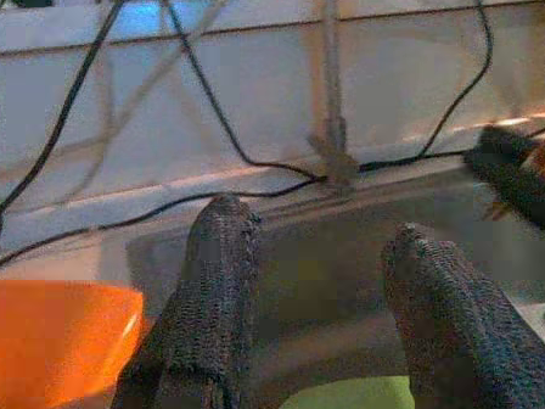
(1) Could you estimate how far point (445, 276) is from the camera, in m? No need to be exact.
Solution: 0.08 m
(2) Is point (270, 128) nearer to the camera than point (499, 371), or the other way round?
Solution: point (499, 371)
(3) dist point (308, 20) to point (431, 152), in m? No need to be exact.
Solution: 0.26 m
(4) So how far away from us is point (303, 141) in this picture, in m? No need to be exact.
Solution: 0.63 m
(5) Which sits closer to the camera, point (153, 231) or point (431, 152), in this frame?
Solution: point (153, 231)
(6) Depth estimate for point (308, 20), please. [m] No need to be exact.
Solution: 0.58 m
